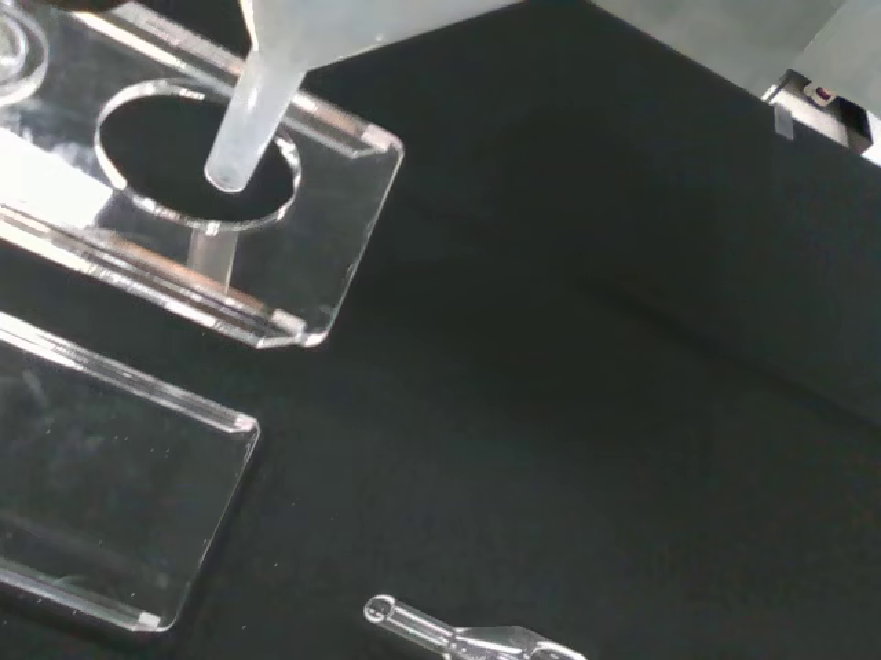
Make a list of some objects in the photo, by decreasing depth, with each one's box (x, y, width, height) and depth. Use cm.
1. clear acrylic tray: [0, 314, 259, 320]; 33.1 cm
2. clear acrylic tray: [0, 0, 402, 348]; 18.4 cm

